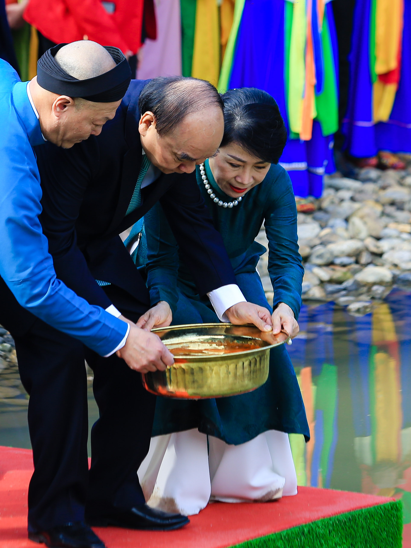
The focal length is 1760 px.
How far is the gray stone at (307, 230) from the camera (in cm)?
1352.3
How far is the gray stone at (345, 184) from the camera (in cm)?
1564.1
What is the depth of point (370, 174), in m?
16.328
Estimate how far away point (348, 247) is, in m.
12.820
